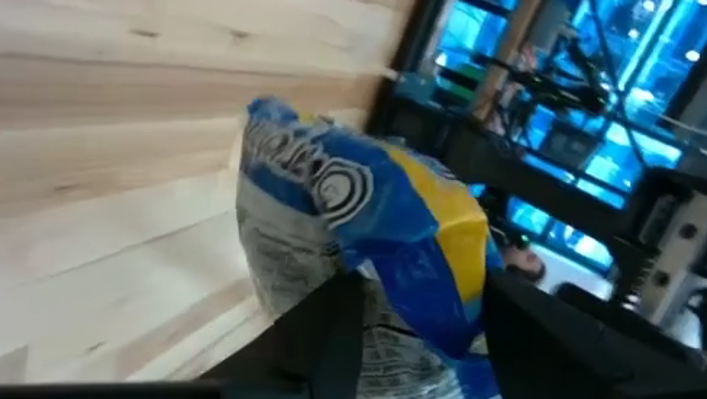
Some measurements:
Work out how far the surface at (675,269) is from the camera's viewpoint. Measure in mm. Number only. 181
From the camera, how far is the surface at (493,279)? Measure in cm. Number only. 9.6
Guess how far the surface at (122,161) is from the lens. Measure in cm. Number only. 28.7
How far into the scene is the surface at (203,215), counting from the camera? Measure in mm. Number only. 403
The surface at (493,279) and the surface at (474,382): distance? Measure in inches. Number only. 1.1
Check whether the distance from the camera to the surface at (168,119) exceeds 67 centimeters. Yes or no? No.
